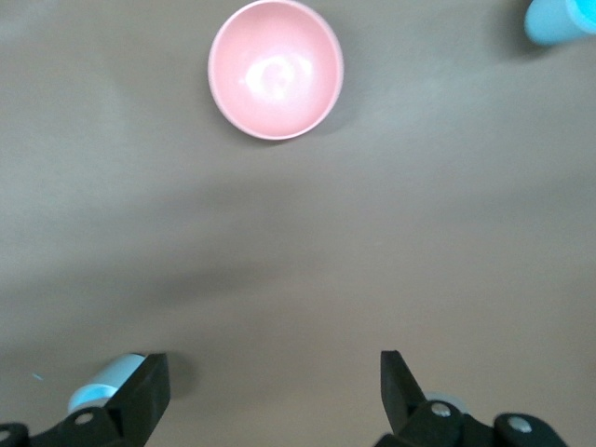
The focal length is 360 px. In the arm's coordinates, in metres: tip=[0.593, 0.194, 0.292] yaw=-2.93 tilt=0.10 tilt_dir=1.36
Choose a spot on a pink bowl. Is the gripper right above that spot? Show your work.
Pink bowl: pixel (276, 60)
Going straight down, the gripper lands at: (298, 224)
Error right in the image ≈ -0.023 m
Error up in the image ≈ 0.188 m
Image right, in the arm's axes = (cos(yaw), sin(yaw)) = (cos(-2.93), sin(-2.93)) = (-0.978, -0.210)
Image up, in the arm's axes = (-sin(yaw), cos(yaw)) = (0.210, -0.978)
Move = error right × image right + error up × image up = -0.023 × (-0.978, -0.210) + 0.188 × (0.210, -0.978) = (0.062, -0.179) m
Target = tip + move = (0.593, 0.194) + (0.062, -0.179) = (0.655, 0.015) m
Length of the move = √(0.062² + (-0.179)²) = 0.189 m
Lined up (within 0.02 m)? 0.189 ≥ 0.02, so no
